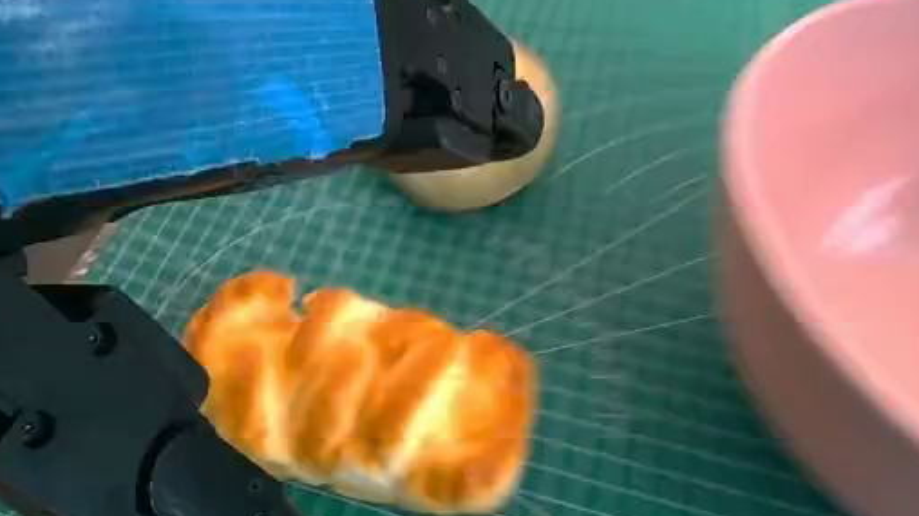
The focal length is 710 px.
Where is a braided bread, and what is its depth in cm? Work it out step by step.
Position in the image: (362, 393)
Opposite edges: (332, 489), (379, 303)
Size in the image = √((379 − 332)² + (489 − 303)²) = 192 px
Physical size ≈ 5.6 cm
Depth = focal length × physical size ÷ size in the image = 710 × 5.6 ÷ 192 = 20.7 cm
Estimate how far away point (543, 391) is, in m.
0.241
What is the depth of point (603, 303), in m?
0.259
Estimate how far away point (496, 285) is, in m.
0.266
